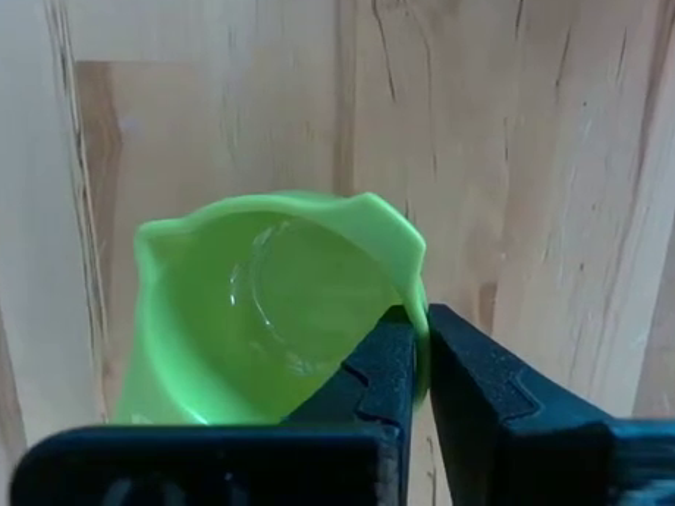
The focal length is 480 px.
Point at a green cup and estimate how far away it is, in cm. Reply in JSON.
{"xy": [275, 272], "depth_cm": 12.6}
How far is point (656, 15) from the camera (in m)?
0.116
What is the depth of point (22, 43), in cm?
14.7
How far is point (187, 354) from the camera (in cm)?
11.5
